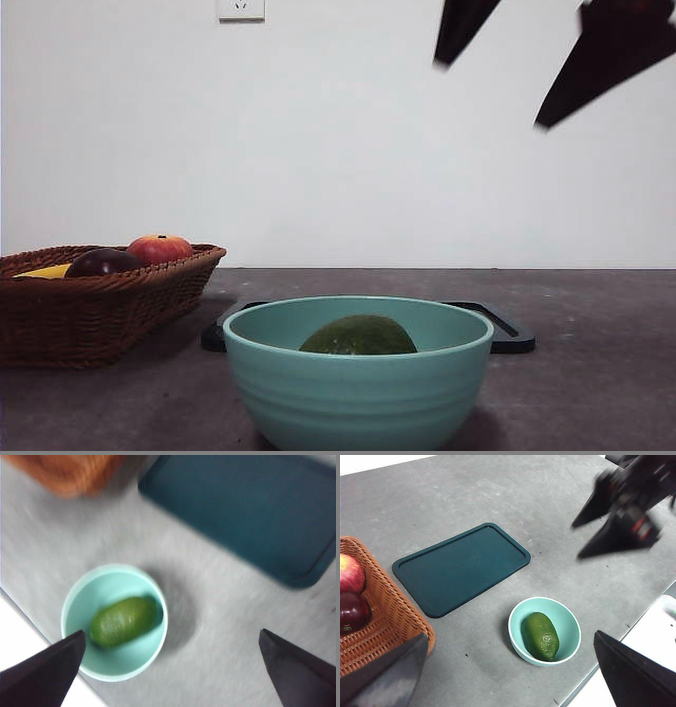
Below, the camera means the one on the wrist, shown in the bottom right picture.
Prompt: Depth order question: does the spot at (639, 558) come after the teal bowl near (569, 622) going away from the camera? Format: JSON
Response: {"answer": true}

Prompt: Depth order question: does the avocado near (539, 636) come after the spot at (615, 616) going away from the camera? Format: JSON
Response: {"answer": false}

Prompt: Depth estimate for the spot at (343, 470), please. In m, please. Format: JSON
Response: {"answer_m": 0.654}

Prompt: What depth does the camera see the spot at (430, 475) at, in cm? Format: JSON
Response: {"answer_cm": 72.2}

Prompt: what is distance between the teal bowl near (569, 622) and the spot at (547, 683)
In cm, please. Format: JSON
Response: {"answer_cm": 10.8}

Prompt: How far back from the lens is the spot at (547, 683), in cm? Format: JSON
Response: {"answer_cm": 38.8}

